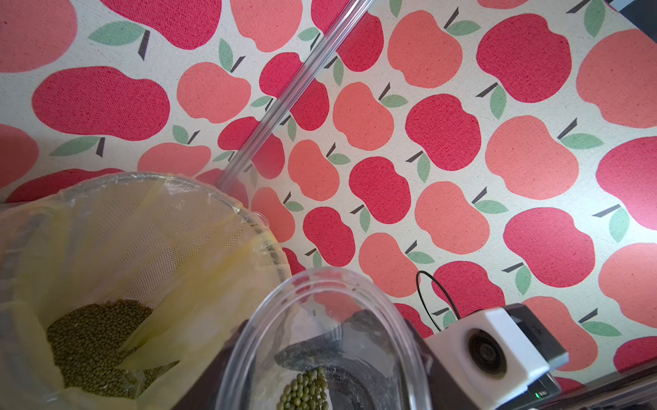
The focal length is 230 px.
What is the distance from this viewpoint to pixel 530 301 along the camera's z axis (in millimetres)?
550

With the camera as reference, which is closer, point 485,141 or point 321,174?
point 485,141

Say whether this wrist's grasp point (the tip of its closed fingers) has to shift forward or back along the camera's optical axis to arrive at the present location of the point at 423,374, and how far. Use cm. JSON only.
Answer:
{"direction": "back", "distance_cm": 3.3}

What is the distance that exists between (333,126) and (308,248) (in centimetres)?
36.3

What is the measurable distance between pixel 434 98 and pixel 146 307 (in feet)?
2.37

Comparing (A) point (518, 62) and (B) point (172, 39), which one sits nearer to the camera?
(B) point (172, 39)

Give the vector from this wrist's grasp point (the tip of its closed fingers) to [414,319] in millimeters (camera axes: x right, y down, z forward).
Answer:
(255, 263, 552)

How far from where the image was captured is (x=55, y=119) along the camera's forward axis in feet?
1.15

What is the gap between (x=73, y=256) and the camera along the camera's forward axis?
0.713 ft

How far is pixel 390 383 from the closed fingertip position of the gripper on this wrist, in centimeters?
3.1

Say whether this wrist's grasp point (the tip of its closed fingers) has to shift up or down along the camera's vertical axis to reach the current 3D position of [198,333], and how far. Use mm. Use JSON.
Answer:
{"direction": "down", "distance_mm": 112}

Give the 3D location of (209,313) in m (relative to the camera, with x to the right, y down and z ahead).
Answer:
(-0.152, 0.140, 0.305)

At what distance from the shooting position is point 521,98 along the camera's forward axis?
0.51 m

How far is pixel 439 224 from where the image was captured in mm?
595

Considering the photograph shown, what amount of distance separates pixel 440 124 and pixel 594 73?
0.938ft

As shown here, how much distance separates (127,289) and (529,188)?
2.628 ft

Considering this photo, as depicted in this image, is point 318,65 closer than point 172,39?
No

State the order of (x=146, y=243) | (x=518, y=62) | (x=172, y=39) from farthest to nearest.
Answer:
(x=518, y=62)
(x=172, y=39)
(x=146, y=243)

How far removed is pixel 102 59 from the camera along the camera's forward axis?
338 millimetres

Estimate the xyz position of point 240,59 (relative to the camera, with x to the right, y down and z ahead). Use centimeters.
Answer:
(-18.5, -29.2, 50.7)

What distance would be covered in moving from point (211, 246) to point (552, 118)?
2.334ft

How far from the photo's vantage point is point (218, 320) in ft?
0.96

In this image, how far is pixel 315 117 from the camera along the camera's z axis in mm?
684

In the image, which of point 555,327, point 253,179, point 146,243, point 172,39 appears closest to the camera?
point 146,243

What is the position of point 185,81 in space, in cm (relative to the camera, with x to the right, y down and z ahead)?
(-27.4, -22.1, 45.3)

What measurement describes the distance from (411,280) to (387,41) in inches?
23.74

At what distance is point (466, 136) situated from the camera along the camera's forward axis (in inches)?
21.77
